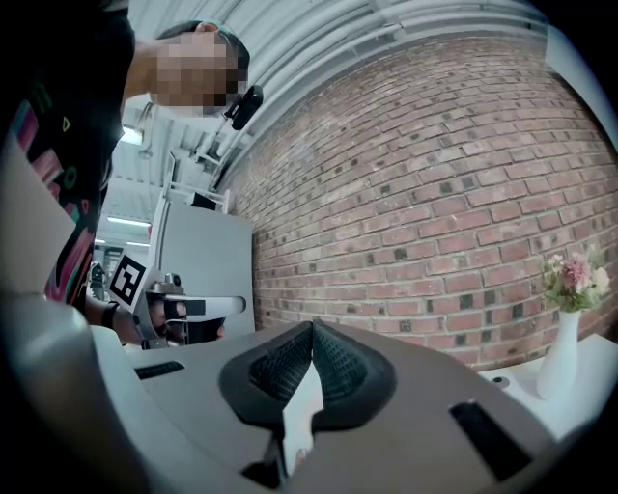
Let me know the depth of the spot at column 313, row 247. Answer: 27.2 in
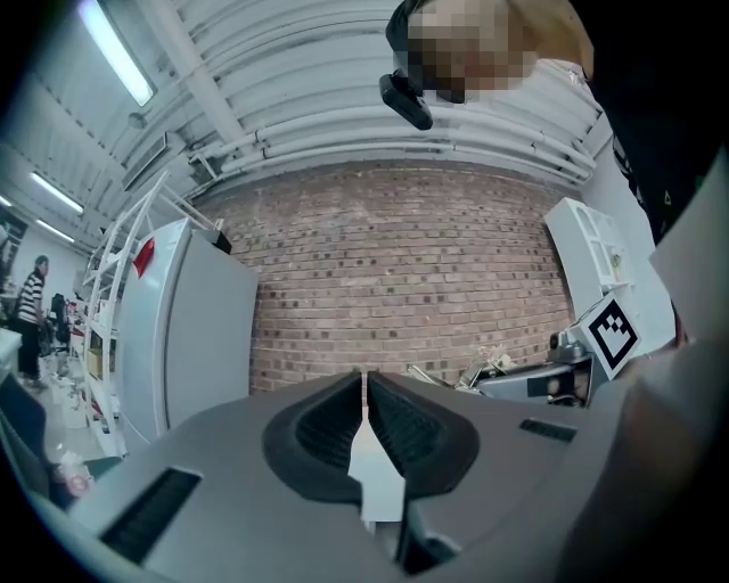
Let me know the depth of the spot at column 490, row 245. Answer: 41.3 in
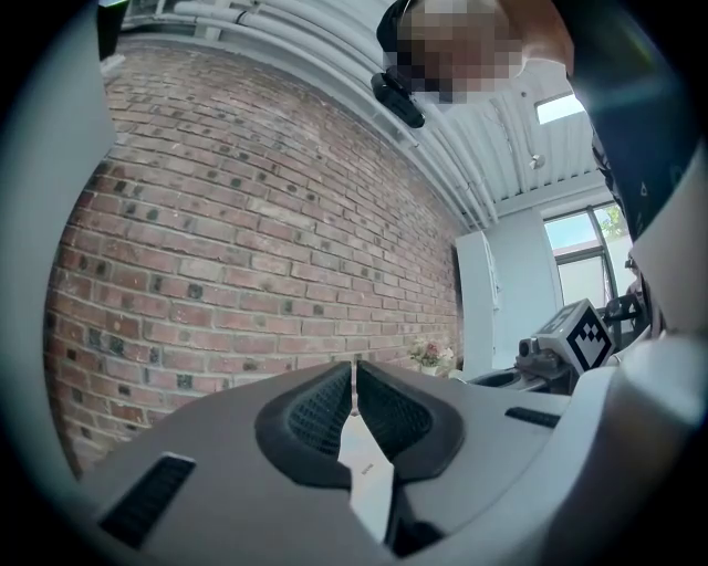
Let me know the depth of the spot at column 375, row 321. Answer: 29.3 in
